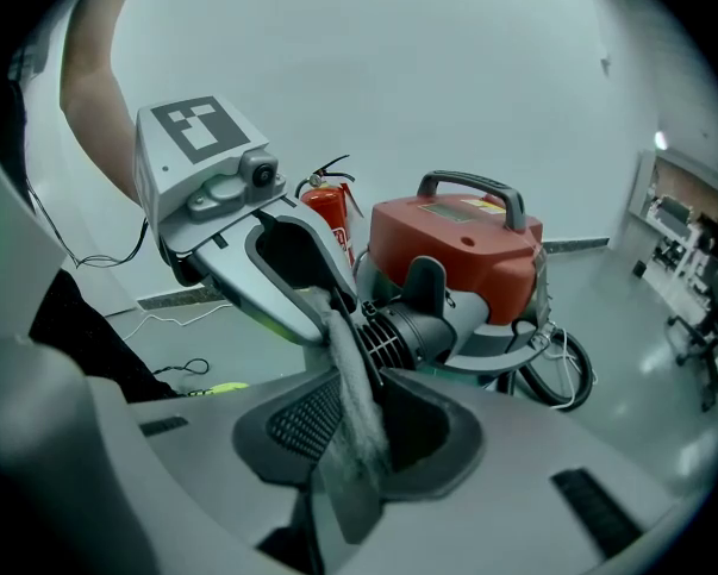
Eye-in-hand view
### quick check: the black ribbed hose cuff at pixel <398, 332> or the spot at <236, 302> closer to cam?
I'd say the spot at <236, 302>.

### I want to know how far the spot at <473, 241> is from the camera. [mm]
About 127 mm.

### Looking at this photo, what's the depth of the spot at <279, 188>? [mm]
The camera is 127 mm from the spot at <279, 188>.

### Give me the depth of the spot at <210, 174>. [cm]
8.2 cm.

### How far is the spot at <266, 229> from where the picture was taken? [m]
Close to 0.129 m.

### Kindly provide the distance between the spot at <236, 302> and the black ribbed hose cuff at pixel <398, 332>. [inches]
Around 4.4 in.

